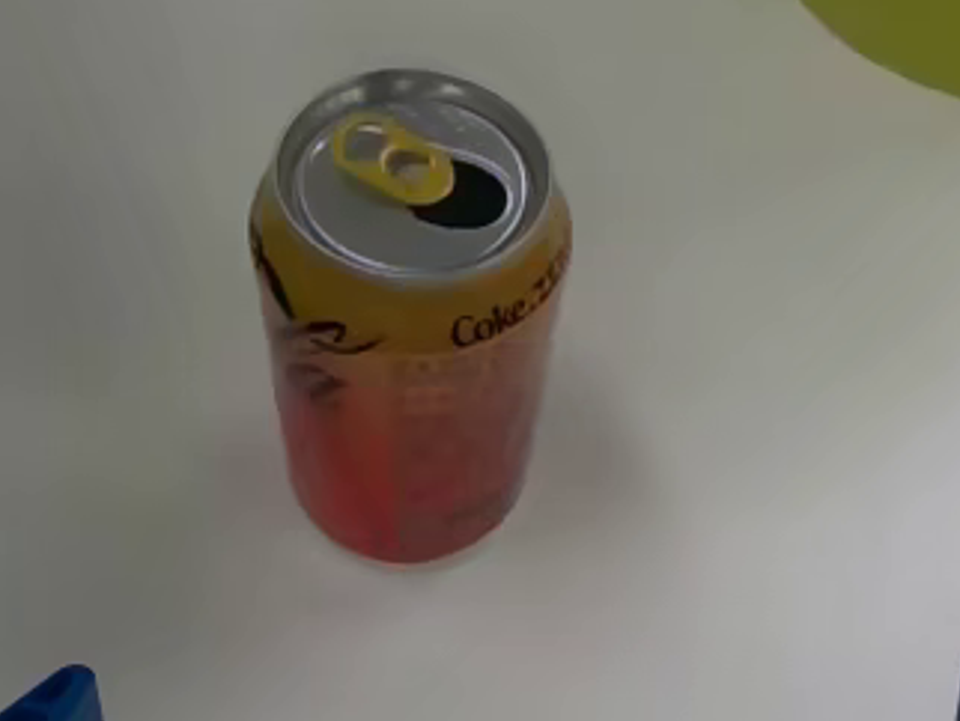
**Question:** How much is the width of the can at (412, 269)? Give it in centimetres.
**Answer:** about 6.1 cm

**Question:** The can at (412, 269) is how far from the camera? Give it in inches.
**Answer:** about 8.5 in

